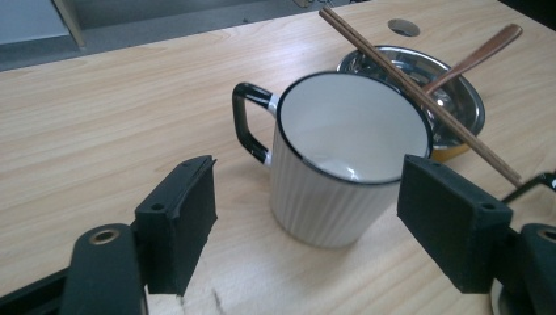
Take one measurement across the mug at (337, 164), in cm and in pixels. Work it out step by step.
True size ≈ 11.9 cm
Endpoints: (325, 73), (348, 243)
Size in pixels = √((348 - 325)² + (243 - 73)²) = 172 px
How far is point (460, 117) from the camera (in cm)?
25.4
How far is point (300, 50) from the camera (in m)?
0.362
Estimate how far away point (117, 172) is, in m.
0.234
